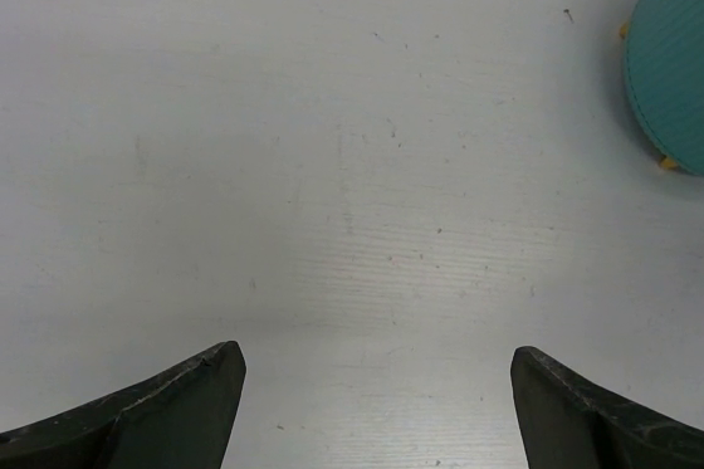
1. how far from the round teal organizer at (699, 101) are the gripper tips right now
22.6 centimeters
